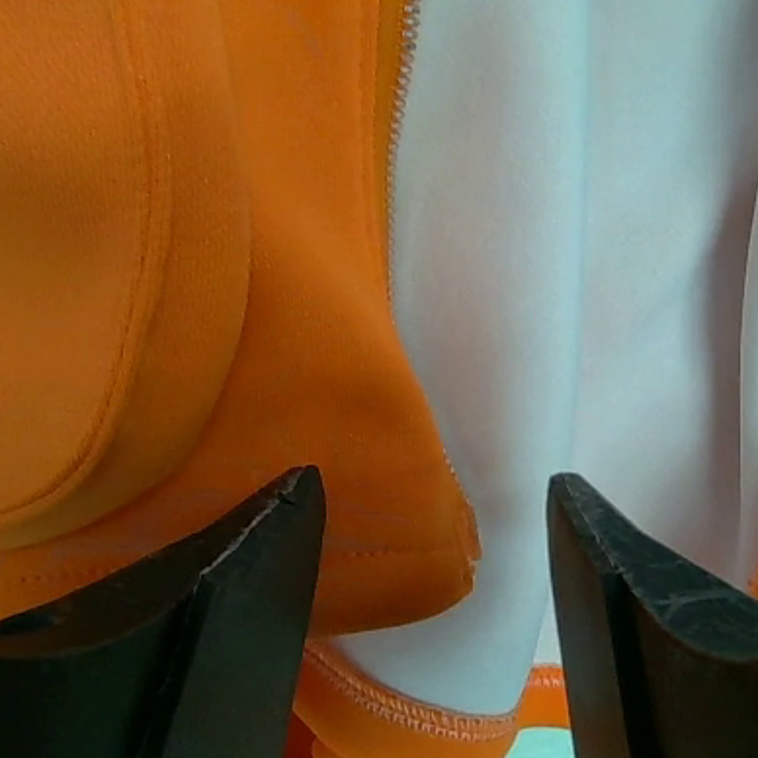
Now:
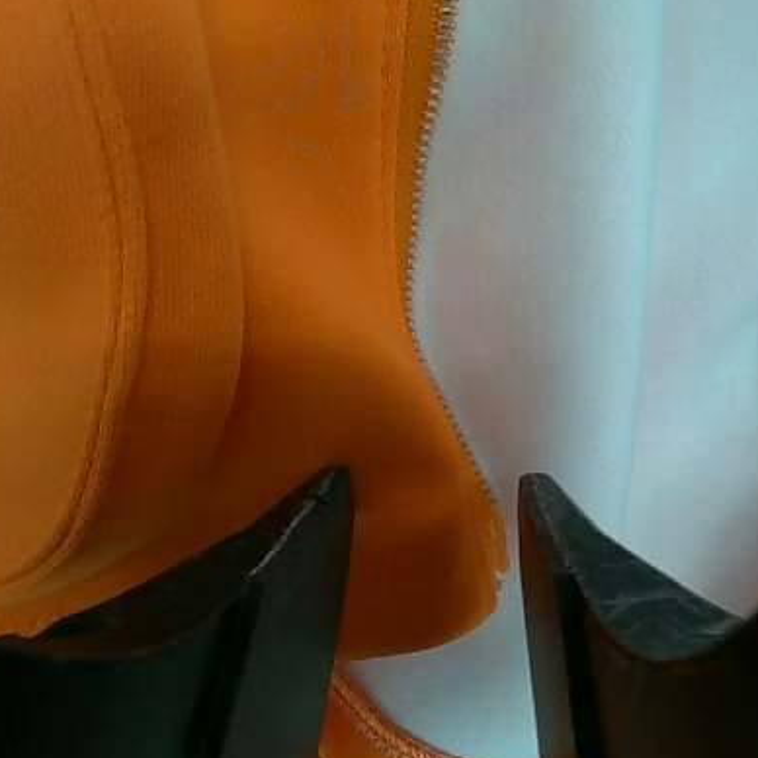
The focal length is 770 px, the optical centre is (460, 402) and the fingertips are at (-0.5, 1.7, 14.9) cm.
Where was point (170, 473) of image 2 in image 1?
[177, 425]
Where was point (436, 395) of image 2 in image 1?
[412, 376]
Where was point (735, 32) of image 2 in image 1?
[647, 54]
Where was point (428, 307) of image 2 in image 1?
[401, 294]
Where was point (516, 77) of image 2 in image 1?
[469, 85]
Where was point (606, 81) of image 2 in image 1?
[544, 86]
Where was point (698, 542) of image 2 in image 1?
[638, 504]
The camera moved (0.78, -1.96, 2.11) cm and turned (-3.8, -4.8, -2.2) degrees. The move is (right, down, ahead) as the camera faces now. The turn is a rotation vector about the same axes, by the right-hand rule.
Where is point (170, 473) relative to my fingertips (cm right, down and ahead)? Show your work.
In image 1: (177, 425)
Lens distortion: small
Without the rotation = (177, 425) rotated by (3.8, 4.8, 2.2) degrees = (248, 365)
Disparity in y = 365 − 473 = -108 px
Pixels from centre = 365 − 402 = -37 px
Depth = (focal length × move down − pixels from centre × move ahead) ÷ disparity = (770 × (-1.96) − (-37) × 2.11) ÷ (-108) = (-1509.2 − (-78.07)) ÷ (-108) = -1431.13 ÷ (-108) = 13.3 cm
Right of the camera = (x − centre x) × depth ÷ focal length = (170 − 460) × 13.3 ÷ 770 = -5.0 cm
Down from the camera = (y − centre y) × depth ÷ focal length = (473 − 402) × 13.3 ÷ 770 = 1.2 cm
From the fingertips = (right, down, depth) − fingertips = (-5.0, 1.2, 13.3) − (-0.5, 1.7, 14.9) = (-4.5, -0.5, -1.6) cm
Between the fingers? maybe
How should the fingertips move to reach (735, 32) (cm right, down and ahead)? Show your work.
In image 1: (647, 54)
Lens distortion: small
Without the rotation = (647, 54) rotated by (3.8, 4.8, 2.2) degrees = (740, -10)
Disparity in y = -10 − 32 = -42 px
Pixels from centre = -10 − 402 = -412 px
Depth = (focal length × move down − pixels from centre × move ahead) ÷ disparity = (770 × (-1.96) − (-412) × 2.11) ÷ (-42) = (-1509.2 − (-869.32)) ÷ (-42) = -639.88 ÷ (-42) = 15.2 cm
Right of the camera = (x − centre x) × depth ÷ focal length = (735 − 460) × 15.2 ÷ 770 = 5.4 cm
Down from the camera = (y − centre y) × depth ÷ focal length = (32 − 402) × 15.2 ÷ 770 = -7.3 cm
From the fingertips = (right, down, depth) − fingertips = (5.4, -7.3, 15.2) − (-0.5, 1.7, 14.9) = (5.9, -9.0, 0.3) cm
Between the fingers? no
